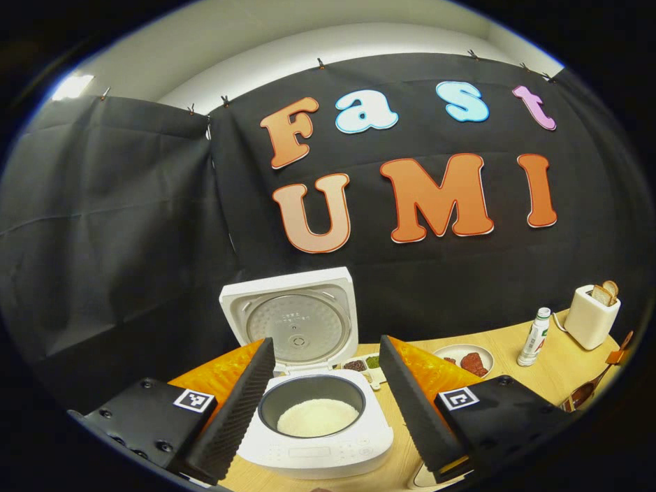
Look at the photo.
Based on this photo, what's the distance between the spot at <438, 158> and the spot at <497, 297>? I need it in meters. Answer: 0.576 meters
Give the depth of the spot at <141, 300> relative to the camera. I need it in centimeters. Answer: 52.5 centimeters
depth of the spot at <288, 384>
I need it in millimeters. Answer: 392 millimeters
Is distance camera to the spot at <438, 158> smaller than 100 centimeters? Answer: Yes
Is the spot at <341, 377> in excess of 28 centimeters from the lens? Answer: Yes
